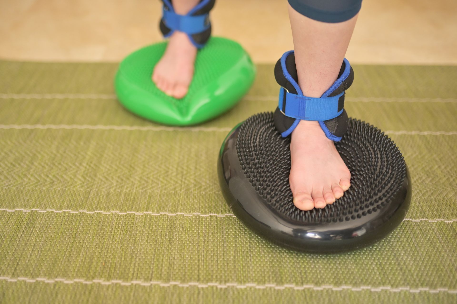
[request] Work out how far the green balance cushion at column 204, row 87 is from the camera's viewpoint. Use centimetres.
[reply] Roughly 130.2 cm.
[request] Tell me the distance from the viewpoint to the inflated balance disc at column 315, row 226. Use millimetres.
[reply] That's 938 mm.
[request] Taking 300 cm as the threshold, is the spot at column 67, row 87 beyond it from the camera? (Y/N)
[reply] N
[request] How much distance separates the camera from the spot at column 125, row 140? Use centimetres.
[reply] The camera is 128.0 cm from the spot at column 125, row 140.
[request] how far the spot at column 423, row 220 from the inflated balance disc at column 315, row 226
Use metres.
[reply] 0.248 m
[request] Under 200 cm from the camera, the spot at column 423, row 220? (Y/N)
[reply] Y
